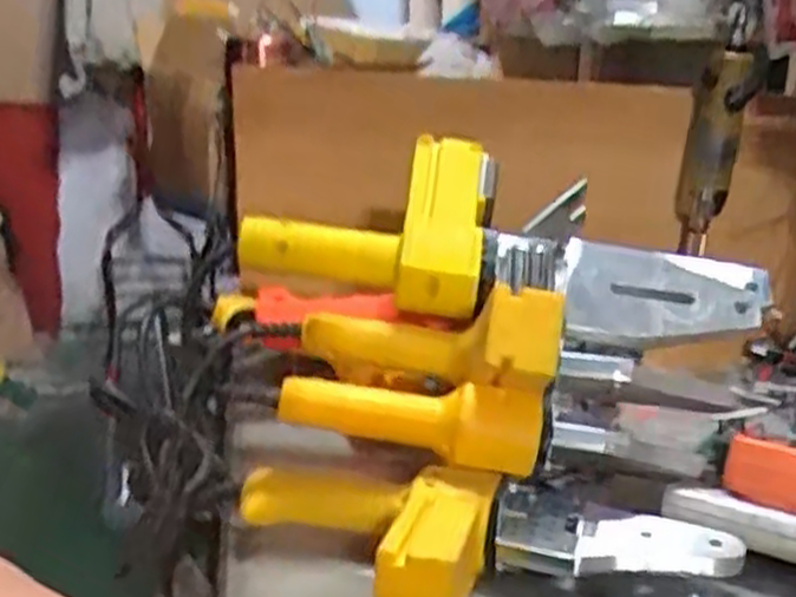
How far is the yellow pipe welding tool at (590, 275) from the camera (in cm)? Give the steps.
Edges: (244, 216), (762, 320)
Real size across the view: about 35.0 cm
Size in the image = sqrt((762 - 244)^2 + (320 - 216)^2) = 528 px
Focal length: about 920 px
Distance from the camera = focal length * real size / size in the image = 920 * 35.0 / 528 = 61.0 cm
